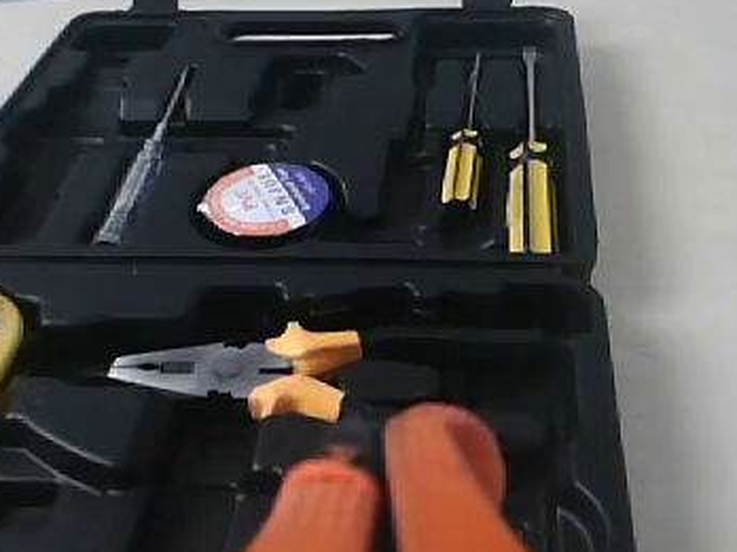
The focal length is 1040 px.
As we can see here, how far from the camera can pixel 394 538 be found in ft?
0.329

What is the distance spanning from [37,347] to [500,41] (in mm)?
299

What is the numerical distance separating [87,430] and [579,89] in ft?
0.911

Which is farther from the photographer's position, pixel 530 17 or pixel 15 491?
pixel 530 17

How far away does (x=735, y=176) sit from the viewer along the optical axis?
47.8 centimetres

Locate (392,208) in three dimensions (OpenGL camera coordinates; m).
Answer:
(0.010, 0.029, -0.444)

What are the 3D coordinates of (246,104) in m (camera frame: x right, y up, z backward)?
(-0.059, 0.083, -0.503)

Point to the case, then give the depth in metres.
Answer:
(604, 451), 0.320 metres

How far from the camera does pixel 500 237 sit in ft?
1.403

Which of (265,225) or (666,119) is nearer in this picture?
(265,225)

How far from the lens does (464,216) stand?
44.0cm

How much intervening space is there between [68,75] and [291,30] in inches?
4.65

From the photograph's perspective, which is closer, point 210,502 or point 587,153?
point 210,502

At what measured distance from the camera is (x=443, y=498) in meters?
0.097

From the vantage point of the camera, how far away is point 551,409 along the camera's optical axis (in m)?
0.350

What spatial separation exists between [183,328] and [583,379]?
0.142 meters

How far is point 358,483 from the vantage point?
0.099 metres

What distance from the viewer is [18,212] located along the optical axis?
463mm
